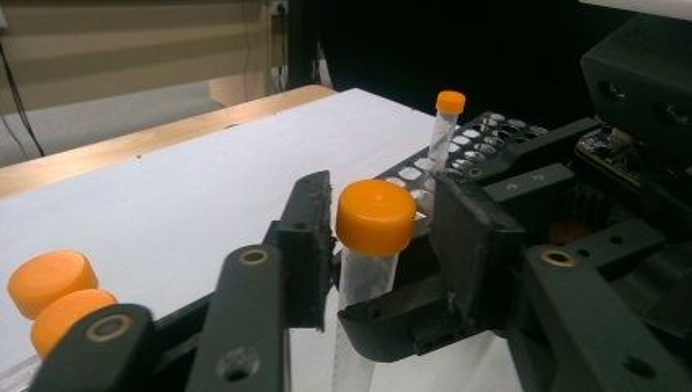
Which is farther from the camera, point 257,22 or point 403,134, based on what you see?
point 257,22

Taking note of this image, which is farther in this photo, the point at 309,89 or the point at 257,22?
the point at 257,22

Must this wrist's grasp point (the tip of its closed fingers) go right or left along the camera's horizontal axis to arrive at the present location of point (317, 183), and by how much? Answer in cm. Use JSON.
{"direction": "left", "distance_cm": 1.8}

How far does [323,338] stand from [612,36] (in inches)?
8.49

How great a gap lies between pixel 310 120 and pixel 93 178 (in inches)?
11.15

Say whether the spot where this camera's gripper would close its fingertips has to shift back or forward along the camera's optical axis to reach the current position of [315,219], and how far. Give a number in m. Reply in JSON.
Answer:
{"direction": "back", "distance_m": 0.031}

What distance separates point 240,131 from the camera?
1.564 feet

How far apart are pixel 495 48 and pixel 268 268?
1127mm

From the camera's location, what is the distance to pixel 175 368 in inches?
2.39

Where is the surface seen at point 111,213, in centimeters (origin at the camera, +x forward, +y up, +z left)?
(31.8, -1.5, 21.1)

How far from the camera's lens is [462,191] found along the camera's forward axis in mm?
85

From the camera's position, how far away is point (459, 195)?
0.084m

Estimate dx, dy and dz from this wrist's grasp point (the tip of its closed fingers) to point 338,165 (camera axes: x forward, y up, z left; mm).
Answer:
(314, 38, 18)

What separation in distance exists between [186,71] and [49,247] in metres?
1.482

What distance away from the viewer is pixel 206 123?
52.9 centimetres

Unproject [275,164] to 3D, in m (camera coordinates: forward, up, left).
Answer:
(0.414, 0.037, 0.082)

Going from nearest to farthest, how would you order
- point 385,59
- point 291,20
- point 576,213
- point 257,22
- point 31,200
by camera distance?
point 576,213 → point 31,200 → point 385,59 → point 291,20 → point 257,22

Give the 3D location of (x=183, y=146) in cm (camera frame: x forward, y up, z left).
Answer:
(42.9, 6.1, 19.7)

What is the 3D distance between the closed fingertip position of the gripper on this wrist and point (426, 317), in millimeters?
37

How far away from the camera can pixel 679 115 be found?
102 mm

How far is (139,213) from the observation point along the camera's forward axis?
1.054 feet

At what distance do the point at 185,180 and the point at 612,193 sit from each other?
14.18 inches

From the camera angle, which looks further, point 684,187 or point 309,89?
point 309,89

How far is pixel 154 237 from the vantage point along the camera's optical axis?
0.298 m

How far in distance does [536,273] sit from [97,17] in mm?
1638

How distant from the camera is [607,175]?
0.119 metres

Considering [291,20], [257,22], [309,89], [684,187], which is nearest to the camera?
[684,187]
